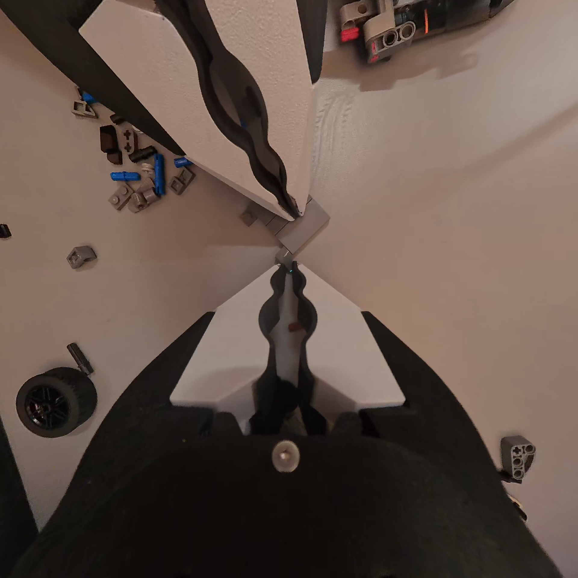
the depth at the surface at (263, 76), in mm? 83 millimetres
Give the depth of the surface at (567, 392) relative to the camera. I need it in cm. 15.6 centimetres
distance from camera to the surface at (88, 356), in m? 0.166 metres
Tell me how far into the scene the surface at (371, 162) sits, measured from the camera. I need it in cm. 14.9 centimetres
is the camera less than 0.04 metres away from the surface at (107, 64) no
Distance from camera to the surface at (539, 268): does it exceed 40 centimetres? no
